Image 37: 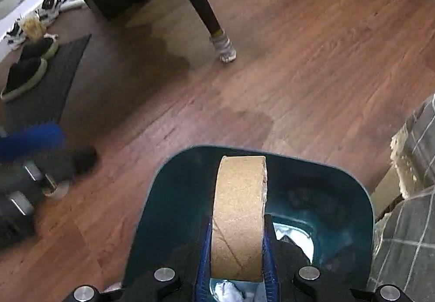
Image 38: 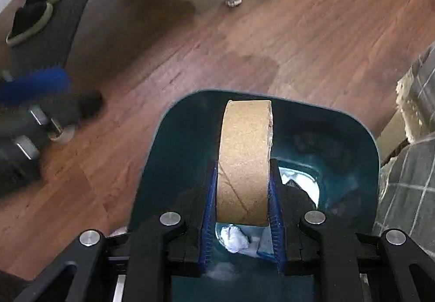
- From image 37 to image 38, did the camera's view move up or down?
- Down
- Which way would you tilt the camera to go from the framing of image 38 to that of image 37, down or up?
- Up
